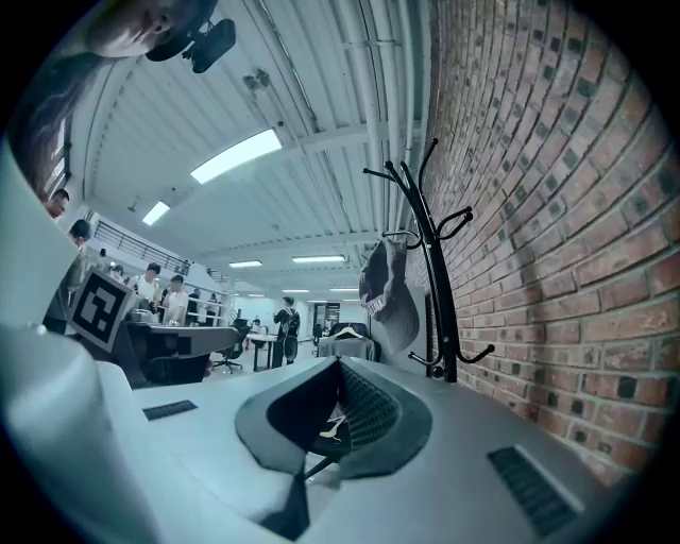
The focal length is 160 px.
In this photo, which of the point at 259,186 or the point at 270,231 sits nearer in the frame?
the point at 259,186

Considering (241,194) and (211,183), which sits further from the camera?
(241,194)

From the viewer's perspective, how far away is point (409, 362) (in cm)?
116.3

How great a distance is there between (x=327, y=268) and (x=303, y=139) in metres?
3.354

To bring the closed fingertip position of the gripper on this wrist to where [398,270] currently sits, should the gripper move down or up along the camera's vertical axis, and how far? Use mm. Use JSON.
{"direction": "up", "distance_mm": 63}

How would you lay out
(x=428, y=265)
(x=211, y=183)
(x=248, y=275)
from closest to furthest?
(x=428, y=265)
(x=211, y=183)
(x=248, y=275)

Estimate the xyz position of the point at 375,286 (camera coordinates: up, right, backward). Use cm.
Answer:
(-3.0, 9.2, -41.0)

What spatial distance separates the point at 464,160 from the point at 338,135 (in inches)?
47.27

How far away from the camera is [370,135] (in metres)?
1.058

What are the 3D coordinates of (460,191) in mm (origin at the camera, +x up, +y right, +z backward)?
(455, 661, -700)

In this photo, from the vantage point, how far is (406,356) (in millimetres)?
1180

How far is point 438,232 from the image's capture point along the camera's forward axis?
429 mm

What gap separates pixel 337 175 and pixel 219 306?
529.6 centimetres

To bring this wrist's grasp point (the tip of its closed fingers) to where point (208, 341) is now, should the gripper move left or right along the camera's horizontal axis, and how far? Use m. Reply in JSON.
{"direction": "left", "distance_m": 0.144}

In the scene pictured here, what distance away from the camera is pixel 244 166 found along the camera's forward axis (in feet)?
4.896

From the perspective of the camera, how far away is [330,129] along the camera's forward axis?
1313 millimetres

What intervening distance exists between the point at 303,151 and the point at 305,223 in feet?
5.243

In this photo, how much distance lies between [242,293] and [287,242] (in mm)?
2672

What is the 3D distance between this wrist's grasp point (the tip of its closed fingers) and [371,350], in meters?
1.142

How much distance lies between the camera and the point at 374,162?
1296 millimetres

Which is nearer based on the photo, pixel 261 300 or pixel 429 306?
pixel 429 306

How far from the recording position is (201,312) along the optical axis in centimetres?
416.4

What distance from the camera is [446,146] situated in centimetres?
72.4

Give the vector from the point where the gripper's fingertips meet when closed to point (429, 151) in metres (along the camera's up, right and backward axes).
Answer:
(0.478, 0.316, -0.323)

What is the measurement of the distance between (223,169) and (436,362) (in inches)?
87.79

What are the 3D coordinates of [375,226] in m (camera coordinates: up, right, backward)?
(0.911, 0.677, -2.940)

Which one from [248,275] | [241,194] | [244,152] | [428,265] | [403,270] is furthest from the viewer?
[248,275]
